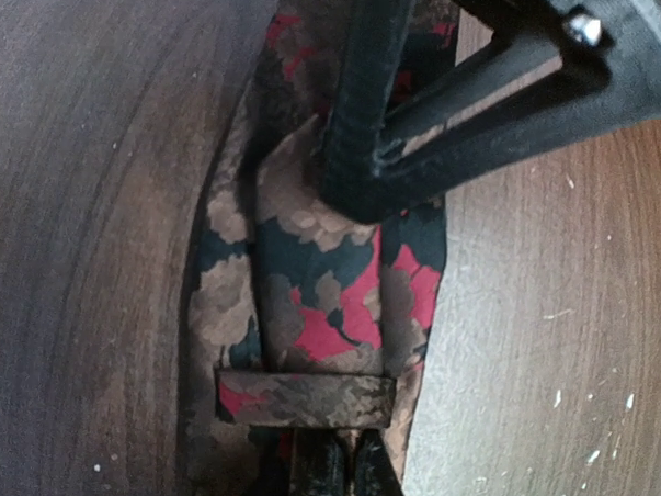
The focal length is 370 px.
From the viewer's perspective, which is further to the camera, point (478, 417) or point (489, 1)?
point (478, 417)

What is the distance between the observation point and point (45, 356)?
0.088m

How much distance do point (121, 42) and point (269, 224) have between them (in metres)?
0.098

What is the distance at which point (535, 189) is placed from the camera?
0.425ft

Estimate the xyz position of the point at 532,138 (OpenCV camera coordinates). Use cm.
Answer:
(3.8, -2.1, 6.0)

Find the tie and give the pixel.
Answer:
[314,297]

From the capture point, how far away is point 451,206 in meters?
0.121

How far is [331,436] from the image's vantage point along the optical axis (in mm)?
83

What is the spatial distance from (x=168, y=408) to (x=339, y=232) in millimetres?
70

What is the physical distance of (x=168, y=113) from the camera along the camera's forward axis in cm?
10.9

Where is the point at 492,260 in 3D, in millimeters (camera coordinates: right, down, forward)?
(56, 4, 120)

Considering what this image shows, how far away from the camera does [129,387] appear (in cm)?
9.2

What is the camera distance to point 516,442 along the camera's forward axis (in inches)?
4.27

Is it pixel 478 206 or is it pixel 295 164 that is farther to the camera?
pixel 478 206

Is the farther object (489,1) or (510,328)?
(510,328)

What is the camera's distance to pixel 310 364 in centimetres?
9.0

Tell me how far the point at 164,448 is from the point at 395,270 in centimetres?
8.5

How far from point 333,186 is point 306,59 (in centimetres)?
6.3
